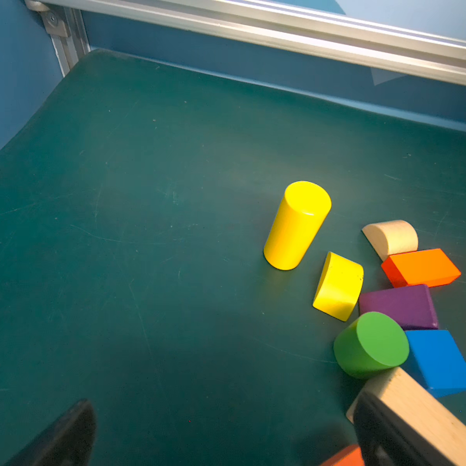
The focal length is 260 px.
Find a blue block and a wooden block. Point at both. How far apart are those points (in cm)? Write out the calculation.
Blue block: at (436, 366), depth ≈ 14.1 cm
Wooden block: at (420, 267), depth ≈ 19.8 cm
Offset across the image ≈ 5.8 cm
Depth offset = 19.8 - 14.1 = 5.7 cm
Total distance = sqrt(offset across the image^2 + depth offset^2) = sqrt(5.8^2 + 5.7^2) = 8.1 cm
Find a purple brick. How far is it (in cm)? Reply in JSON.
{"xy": [405, 303], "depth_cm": 17.0}
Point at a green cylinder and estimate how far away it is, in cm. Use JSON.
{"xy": [371, 345], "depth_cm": 14.3}
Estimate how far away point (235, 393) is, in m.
0.151
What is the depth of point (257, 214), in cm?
22.9
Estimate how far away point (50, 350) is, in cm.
15.3
